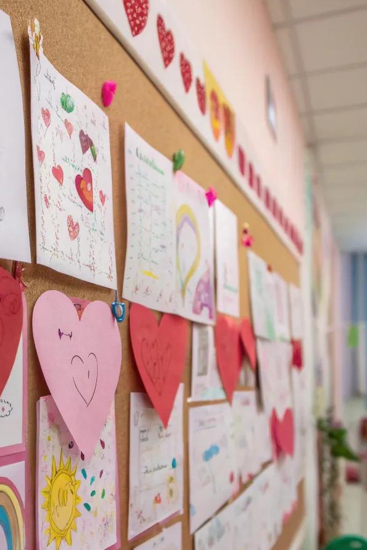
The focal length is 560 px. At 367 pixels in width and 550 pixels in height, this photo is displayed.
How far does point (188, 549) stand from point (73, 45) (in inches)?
28.6

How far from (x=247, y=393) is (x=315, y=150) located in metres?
2.47

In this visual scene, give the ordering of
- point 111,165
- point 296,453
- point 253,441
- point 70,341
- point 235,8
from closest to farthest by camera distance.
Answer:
point 70,341 < point 111,165 < point 253,441 < point 235,8 < point 296,453

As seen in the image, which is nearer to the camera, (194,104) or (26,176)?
(26,176)

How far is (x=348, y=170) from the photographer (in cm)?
385

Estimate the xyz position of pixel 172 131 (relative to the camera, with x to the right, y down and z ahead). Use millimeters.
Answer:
(-18, -223, 924)

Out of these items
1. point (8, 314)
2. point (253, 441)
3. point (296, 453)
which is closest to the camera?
point (8, 314)

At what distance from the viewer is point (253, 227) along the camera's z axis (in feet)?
4.88

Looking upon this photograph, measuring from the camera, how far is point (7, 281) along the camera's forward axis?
47 centimetres

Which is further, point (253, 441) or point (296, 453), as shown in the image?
point (296, 453)

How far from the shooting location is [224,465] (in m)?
1.07

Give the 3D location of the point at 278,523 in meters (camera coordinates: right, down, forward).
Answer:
(0.28, 0.74, 1.61)

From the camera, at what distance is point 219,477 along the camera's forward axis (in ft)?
3.39

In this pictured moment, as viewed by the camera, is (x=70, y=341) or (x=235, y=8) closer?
(x=70, y=341)

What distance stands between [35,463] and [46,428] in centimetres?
3

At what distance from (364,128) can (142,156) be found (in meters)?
2.67

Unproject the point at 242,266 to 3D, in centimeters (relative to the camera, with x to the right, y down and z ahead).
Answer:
(14, -2, 132)

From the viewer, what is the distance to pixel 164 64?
90cm

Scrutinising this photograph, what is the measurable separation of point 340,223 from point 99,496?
501 cm

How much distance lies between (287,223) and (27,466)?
5.92ft

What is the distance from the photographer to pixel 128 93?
2.52 feet

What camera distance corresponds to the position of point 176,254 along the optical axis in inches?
34.3

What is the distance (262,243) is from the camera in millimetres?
1611
